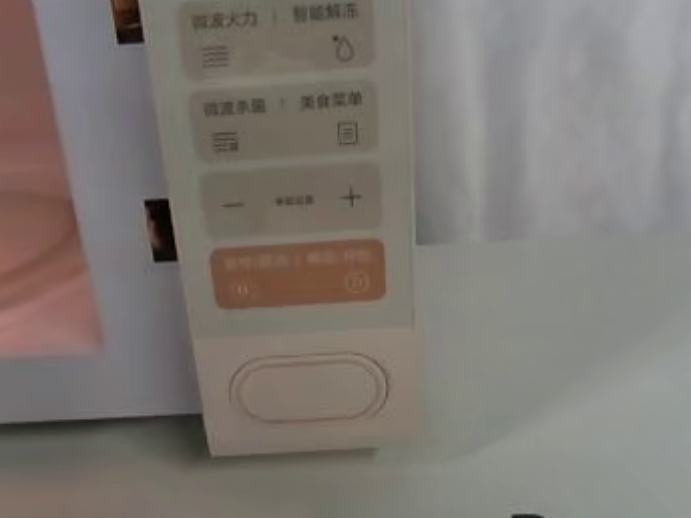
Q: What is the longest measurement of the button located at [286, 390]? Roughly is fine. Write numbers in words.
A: Fifty-eight millimetres
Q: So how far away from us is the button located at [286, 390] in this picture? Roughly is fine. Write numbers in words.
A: Two hundred ninety-two millimetres
